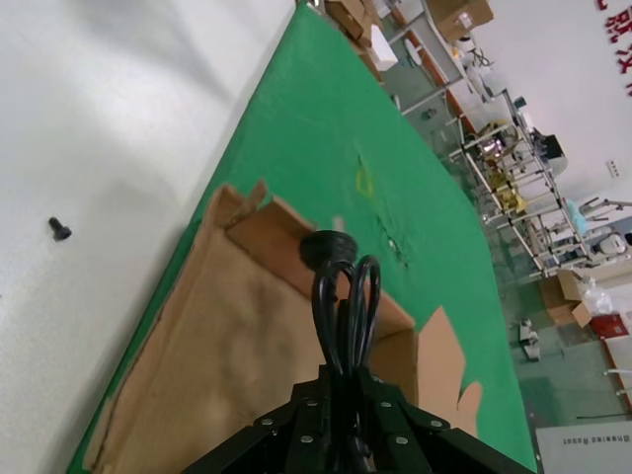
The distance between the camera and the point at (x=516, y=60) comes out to 441.0 cm.
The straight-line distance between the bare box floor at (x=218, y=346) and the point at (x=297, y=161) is 21.1 cm.
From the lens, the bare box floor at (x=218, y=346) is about 24.0 cm away.
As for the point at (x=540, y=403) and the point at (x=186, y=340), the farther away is the point at (x=540, y=403).
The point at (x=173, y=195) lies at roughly 26.5 cm from the camera.
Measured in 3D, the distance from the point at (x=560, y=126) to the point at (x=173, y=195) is 554.7 cm.
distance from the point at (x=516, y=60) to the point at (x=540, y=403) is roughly 366.3 cm
